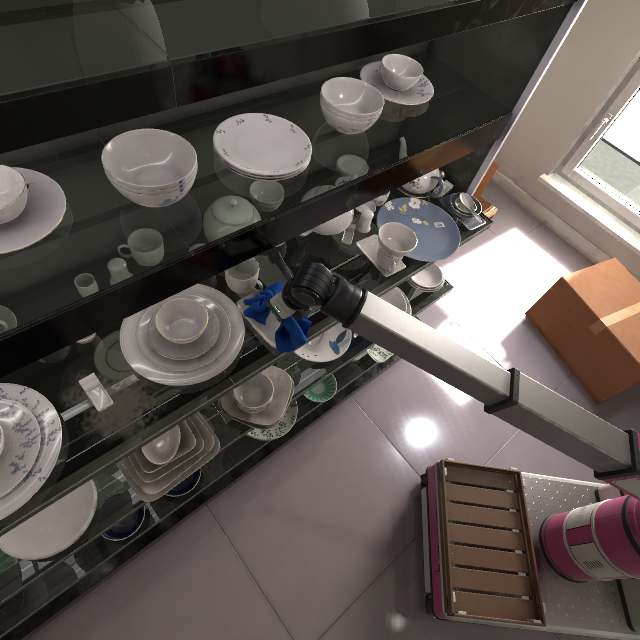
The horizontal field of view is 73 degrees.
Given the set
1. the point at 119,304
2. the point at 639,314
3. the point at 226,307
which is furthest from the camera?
the point at 639,314

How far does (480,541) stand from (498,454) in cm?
57.9

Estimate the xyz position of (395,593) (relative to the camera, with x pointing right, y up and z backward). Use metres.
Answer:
(0.294, -1.065, -1.693)

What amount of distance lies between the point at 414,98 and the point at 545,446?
177.9cm

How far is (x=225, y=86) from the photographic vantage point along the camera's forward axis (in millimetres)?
576

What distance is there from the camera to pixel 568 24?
1060 mm

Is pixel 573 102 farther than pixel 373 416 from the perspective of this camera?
Yes

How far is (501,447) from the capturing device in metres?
2.105

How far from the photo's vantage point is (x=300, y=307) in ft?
3.042

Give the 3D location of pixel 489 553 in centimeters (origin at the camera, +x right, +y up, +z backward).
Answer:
(61.5, -84.7, -157.8)

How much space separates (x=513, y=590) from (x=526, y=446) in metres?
0.764

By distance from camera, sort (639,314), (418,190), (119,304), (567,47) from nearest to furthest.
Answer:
(119,304) → (418,190) → (639,314) → (567,47)

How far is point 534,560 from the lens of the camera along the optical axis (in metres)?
1.549

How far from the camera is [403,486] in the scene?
1.922 m

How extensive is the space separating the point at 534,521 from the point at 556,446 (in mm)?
894

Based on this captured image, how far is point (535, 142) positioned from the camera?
9.498 ft

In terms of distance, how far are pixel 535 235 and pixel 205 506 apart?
2.685 metres

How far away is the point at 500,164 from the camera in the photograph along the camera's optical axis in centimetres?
315.6

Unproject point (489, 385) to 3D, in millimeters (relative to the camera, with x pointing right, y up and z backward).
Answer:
(355, -137, -910)

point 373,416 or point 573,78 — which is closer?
point 373,416

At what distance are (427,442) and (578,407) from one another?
1.140m

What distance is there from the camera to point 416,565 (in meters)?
1.759

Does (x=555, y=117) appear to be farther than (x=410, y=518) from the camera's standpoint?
Yes
